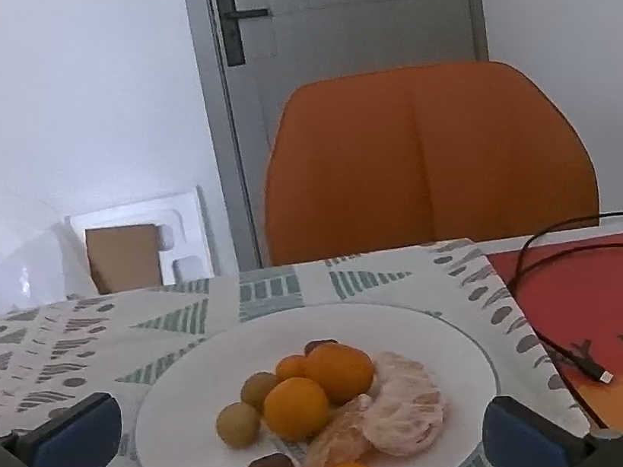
- To put the white plate at pixel (187, 462) dead centre, is aiming the camera a bit more to the right the correct fix?
- no
- A crop window starts centred on the image; to bring it closer to the white plate at pixel (187, 462), should it slide left or right?
- left
